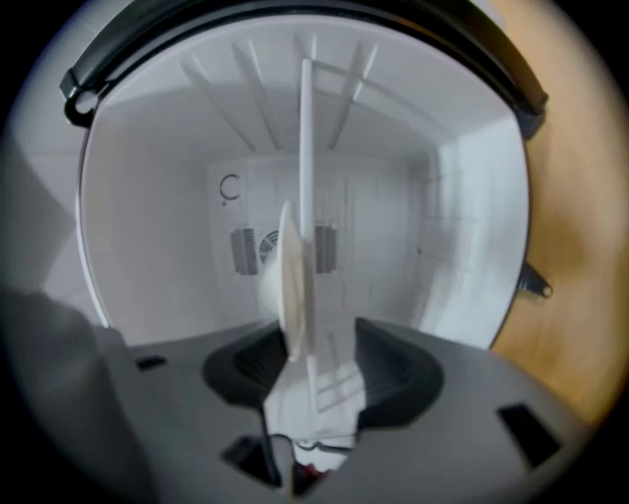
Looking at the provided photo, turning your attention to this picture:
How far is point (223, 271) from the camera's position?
0.256 meters

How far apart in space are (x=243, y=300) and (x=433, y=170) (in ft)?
1.355

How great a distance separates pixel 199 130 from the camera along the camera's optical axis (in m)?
0.114

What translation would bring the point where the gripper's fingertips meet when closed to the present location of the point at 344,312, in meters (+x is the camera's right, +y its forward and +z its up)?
(0.065, 0.185, -0.080)

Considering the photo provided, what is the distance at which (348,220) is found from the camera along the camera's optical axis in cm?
25.4

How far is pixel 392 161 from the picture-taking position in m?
0.233

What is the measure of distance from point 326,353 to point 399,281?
0.203 m

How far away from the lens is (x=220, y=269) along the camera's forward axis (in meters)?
0.255

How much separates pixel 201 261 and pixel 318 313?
0.240m

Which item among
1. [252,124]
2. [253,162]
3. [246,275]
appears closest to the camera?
[252,124]

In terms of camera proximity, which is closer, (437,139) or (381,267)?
(437,139)

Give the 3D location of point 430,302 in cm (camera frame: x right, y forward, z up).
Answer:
(19.4, 20.6, -9.1)

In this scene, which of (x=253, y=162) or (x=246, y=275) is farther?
(x=246, y=275)

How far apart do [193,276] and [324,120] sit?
0.278 metres

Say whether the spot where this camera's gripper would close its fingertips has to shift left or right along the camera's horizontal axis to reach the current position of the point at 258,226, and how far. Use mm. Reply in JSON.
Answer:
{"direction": "left", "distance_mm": 93}

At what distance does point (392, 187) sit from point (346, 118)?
159 mm

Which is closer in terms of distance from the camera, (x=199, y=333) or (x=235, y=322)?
(x=199, y=333)

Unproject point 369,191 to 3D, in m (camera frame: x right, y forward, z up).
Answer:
(0.093, 0.245, 0.102)

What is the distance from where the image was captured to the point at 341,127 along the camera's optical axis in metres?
0.150

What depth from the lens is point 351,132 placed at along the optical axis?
16.0 cm

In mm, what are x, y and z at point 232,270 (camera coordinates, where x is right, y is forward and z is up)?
(-159, 258, -41)

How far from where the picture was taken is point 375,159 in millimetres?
233

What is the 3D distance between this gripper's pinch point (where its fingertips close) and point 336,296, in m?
0.187

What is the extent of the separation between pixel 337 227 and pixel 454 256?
0.188 m

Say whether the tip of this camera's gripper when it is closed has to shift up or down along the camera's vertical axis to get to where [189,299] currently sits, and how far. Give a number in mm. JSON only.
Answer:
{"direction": "down", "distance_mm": 22}

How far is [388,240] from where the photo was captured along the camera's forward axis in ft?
0.871

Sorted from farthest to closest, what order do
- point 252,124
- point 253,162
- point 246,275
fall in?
1. point 246,275
2. point 253,162
3. point 252,124
